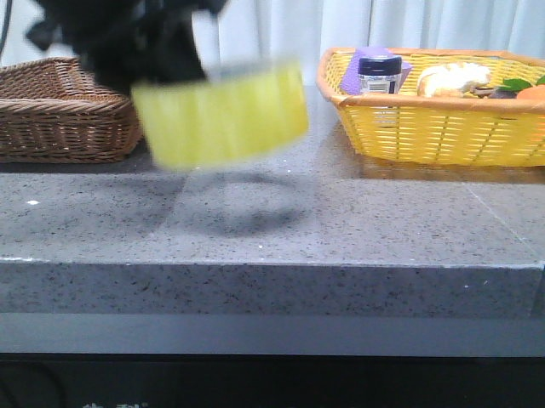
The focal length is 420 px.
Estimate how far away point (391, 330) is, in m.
0.294
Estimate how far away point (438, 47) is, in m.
0.811
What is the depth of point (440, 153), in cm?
36.1
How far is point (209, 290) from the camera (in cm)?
25.8
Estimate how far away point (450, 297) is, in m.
0.257
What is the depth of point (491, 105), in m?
0.322
